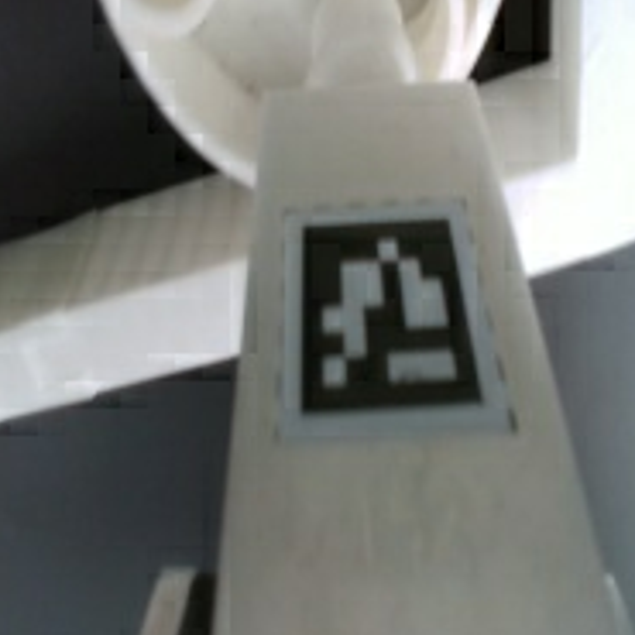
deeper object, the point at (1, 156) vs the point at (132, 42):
The point at (1, 156)
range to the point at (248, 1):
0.151 metres
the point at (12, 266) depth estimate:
0.192 metres
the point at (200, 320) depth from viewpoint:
0.167 metres
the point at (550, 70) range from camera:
0.156 metres
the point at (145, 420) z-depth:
0.233 metres
